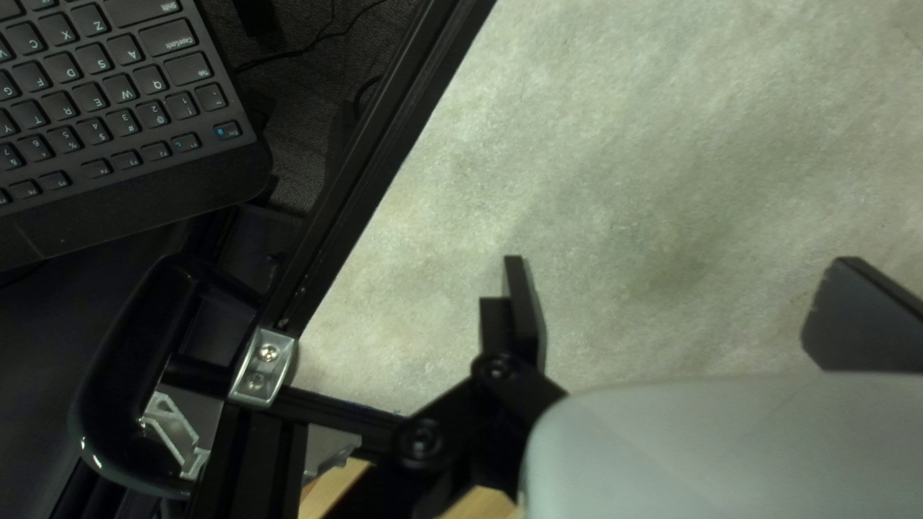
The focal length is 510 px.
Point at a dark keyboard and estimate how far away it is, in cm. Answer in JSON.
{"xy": [120, 101], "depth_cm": 31.6}
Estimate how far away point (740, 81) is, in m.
0.213
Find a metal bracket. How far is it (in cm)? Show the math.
Location: (261, 370)
Edge pixels: (248, 405), (277, 332)
Span in the image = sqrt((277 - 248)^2 + (405 - 332)^2) = 79 px
True span ≈ 3.5 cm
Depth = focal length * true span / span in the image = 510 * 3.5 / 79 = 22.6 cm
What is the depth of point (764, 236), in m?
0.262
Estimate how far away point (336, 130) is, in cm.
105.0
